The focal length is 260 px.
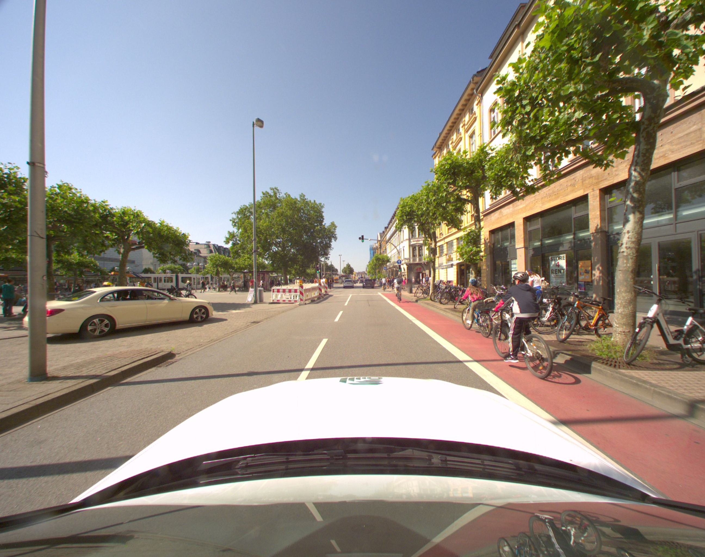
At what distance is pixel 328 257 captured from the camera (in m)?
47.1

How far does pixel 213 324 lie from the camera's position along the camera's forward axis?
385 inches

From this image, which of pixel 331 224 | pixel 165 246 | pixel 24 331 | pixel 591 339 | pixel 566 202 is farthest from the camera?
pixel 331 224

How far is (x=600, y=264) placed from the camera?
1003 centimetres

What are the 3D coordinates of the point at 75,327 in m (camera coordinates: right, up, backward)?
(-7.76, -1.38, -7.26)

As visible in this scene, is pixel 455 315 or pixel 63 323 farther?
pixel 455 315

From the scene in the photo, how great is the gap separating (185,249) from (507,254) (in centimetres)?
2067

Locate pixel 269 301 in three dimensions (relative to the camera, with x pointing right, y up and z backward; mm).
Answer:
(-6470, -1771, -19488)

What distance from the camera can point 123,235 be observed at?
1518cm

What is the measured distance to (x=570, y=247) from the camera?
11741mm

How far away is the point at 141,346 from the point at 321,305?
974 cm

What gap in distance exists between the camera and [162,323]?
10.0 metres

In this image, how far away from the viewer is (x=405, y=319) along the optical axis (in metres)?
9.65

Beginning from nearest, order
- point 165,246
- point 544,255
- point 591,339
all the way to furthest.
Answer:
point 591,339 < point 544,255 < point 165,246

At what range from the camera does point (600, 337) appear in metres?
5.12

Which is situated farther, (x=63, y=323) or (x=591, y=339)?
(x=63, y=323)

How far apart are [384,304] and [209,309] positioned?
919cm

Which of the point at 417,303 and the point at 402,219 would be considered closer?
the point at 417,303

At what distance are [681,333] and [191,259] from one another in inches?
788

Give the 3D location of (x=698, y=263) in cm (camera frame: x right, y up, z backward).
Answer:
(940, 36, -728)

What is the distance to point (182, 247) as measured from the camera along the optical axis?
16708 millimetres

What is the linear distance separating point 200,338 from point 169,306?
3.01 m

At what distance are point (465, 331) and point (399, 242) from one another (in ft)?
171
